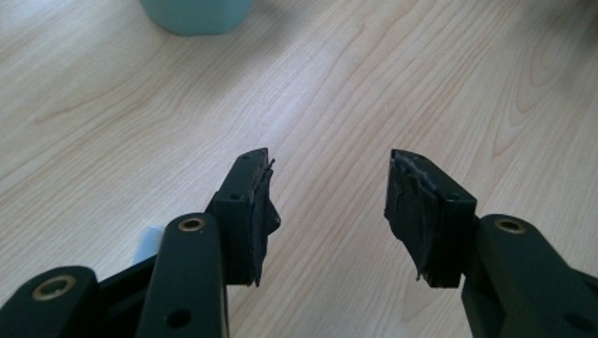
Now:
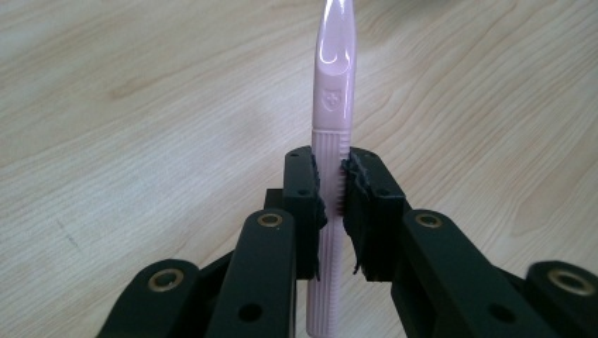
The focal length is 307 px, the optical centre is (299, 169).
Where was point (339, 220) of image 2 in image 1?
moved
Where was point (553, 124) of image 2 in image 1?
[434, 158]
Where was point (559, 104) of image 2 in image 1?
[437, 132]
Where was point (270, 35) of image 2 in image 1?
[37, 160]
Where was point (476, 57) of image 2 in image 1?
[322, 104]
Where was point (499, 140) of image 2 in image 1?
[368, 200]
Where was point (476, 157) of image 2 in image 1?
[340, 233]
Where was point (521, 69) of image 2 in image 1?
[382, 102]
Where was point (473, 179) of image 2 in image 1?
[340, 264]
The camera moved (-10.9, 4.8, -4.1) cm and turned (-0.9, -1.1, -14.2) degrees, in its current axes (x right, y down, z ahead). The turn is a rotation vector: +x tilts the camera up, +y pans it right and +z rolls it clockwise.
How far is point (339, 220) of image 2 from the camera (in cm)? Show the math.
Match in image 1: it moved, so can't triangulate
Depth ~ 10.2 cm
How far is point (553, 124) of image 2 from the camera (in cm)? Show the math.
Match in image 1: (434, 158)
Lens distortion: small
With the camera's turn undone = (434, 158) rotated by (0.9, 1.1, 14.2) degrees = (440, 188)
Parallax in x = 440 - 553 = -113 px
Pixels from centre = 440 - 299 = 141 px
Depth = (focal length * move right - pixels from centre * move ahead) / parallax = (307 * (-10.9) - 141 * (-4.1)) / (-113) = (-3346.3 - (-578.1)) / (-113) = -2768.2 / (-113) = 24.5 cm
